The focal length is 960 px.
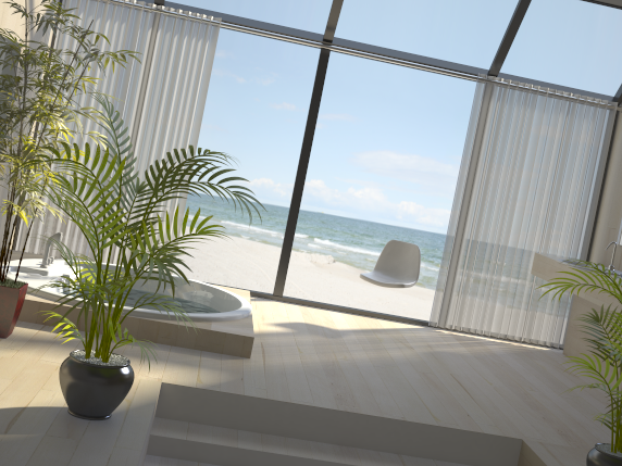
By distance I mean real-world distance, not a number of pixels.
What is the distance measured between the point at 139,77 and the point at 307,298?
36.5ft

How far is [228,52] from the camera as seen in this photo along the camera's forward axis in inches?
692

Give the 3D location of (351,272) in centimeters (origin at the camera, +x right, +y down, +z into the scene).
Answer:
(77, 73, 1814)

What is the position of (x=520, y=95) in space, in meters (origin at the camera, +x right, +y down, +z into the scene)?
(1.69, -1.11, 7.65)

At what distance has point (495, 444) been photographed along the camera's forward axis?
490cm

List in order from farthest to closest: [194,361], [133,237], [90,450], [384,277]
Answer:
[384,277], [194,361], [133,237], [90,450]

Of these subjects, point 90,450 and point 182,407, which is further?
point 182,407

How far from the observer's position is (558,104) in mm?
7681

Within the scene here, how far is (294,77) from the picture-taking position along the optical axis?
17780mm

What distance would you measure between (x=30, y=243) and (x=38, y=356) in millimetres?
2888

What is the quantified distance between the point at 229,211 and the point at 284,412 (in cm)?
1326

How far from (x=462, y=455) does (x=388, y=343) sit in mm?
1982

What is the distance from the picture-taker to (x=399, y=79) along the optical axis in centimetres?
1782

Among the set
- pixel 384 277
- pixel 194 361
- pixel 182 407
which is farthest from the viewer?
pixel 384 277

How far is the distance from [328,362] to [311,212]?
12230 millimetres

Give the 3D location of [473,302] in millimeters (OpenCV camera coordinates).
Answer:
(1317, 562, 7767)

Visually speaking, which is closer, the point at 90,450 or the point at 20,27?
the point at 90,450

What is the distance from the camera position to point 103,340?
3984mm

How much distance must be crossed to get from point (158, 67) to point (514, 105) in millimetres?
2829

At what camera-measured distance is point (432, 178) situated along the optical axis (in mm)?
17905

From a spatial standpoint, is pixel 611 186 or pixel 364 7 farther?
pixel 364 7

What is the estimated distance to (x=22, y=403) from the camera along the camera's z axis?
4.03 m

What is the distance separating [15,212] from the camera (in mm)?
4818
